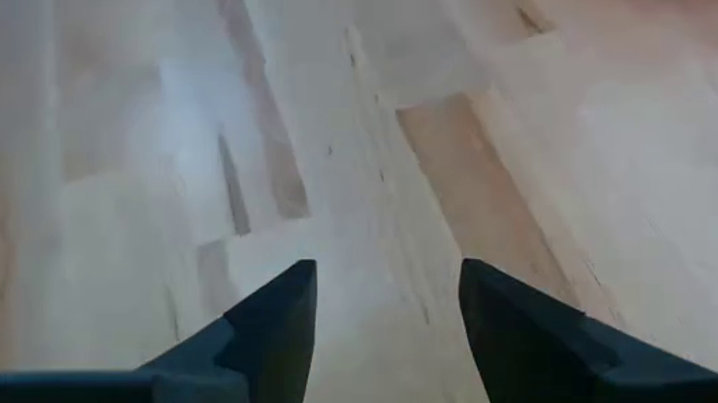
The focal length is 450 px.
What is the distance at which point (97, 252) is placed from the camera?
15.0cm

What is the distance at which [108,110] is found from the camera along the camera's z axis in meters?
0.18

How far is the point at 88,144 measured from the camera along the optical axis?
17.1 cm

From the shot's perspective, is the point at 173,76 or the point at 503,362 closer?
the point at 503,362

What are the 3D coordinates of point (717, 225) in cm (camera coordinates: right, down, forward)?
(12.6, 0.8, 15.9)

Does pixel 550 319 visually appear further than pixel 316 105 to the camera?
No

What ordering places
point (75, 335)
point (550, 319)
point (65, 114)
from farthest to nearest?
point (65, 114), point (75, 335), point (550, 319)

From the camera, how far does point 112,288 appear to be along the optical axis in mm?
144

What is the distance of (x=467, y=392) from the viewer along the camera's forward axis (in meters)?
0.13

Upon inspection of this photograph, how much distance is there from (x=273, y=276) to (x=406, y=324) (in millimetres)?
46

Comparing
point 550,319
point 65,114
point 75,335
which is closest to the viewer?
point 550,319

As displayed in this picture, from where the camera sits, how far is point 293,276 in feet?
0.30

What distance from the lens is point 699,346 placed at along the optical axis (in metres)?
0.14

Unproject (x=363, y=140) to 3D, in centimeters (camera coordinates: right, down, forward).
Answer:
(0.2, -2.3, 17.3)

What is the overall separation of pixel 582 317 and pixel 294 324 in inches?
1.91

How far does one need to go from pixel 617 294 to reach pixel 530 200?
1.62 inches

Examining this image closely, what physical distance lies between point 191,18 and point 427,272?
6.13 inches

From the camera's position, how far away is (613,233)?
0.16 meters

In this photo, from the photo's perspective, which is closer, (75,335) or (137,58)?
(75,335)

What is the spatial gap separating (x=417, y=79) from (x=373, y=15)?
0.04 m

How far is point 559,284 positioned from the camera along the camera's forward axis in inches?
5.82

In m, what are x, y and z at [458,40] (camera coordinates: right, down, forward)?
(0.044, -0.071, 0.198)

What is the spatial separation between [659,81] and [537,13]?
0.06 m
